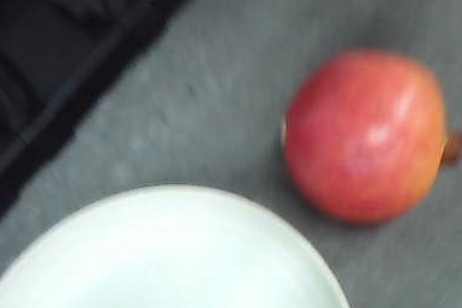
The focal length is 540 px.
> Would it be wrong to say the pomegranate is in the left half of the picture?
Yes.
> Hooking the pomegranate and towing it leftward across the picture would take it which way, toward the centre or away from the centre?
Toward the centre.
